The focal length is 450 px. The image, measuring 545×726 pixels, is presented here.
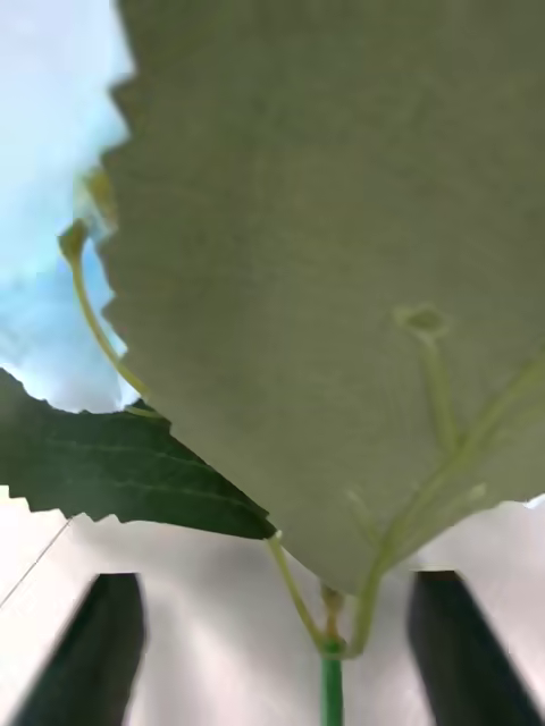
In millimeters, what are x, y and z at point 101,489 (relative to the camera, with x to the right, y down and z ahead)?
(-34, 26, 91)

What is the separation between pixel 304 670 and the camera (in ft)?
0.352

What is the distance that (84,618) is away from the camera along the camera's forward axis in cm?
8.7

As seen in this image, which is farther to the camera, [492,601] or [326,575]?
[492,601]

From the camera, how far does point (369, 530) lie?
0.068m

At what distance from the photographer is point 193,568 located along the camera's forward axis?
0.117 m

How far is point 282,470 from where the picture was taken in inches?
2.52

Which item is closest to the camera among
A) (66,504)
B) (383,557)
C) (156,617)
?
(383,557)

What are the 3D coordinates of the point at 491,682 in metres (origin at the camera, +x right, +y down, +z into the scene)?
(0.038, 0.054, 0.074)

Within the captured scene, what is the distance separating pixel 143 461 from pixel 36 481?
0.024 metres

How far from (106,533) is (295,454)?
0.086 meters

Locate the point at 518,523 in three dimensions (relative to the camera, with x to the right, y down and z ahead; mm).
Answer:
(59, 37, 103)

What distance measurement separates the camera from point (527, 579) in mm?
101

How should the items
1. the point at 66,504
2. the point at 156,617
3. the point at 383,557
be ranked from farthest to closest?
the point at 156,617
the point at 66,504
the point at 383,557

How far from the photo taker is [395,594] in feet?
0.348

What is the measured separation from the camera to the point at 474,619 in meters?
0.085

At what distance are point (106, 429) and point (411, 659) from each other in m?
0.088

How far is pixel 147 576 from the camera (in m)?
0.119

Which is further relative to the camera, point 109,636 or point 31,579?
point 31,579

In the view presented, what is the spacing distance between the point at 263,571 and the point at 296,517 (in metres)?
0.055

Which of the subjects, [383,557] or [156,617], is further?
[156,617]

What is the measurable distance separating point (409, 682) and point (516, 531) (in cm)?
4.3

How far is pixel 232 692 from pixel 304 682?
0.019 metres
